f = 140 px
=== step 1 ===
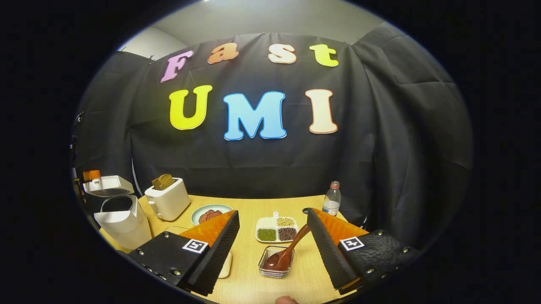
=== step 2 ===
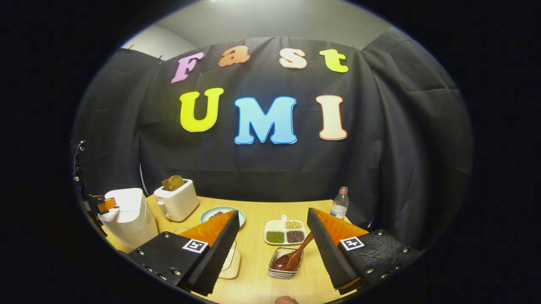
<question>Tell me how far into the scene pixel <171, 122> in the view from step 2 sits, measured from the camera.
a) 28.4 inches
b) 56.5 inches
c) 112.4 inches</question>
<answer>a) 28.4 inches</answer>
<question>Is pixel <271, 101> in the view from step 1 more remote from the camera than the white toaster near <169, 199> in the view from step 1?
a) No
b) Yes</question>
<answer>b) Yes</answer>
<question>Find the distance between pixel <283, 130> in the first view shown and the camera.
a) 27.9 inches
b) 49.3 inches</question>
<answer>a) 27.9 inches</answer>
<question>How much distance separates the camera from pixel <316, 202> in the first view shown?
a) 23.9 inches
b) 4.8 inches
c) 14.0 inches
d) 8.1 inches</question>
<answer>a) 23.9 inches</answer>
